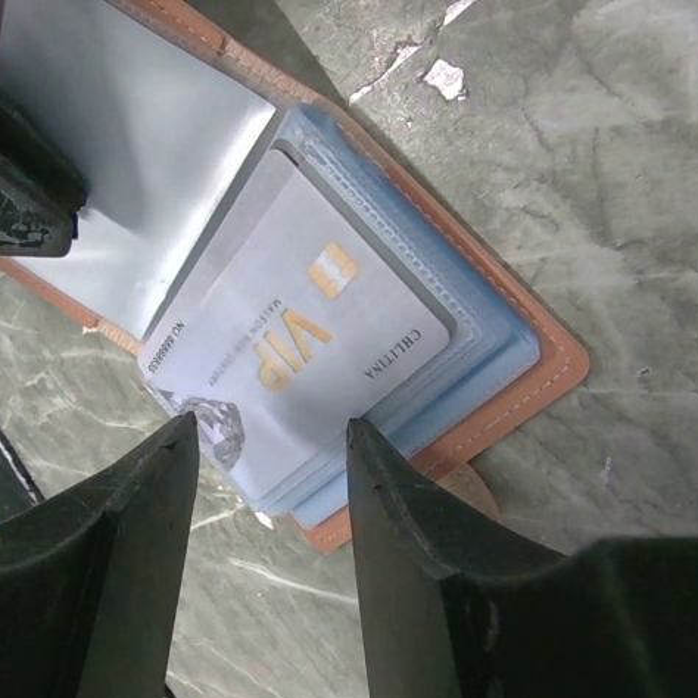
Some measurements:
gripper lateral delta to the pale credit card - 0.3 inches to the right
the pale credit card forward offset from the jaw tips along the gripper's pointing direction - 0.6 inches
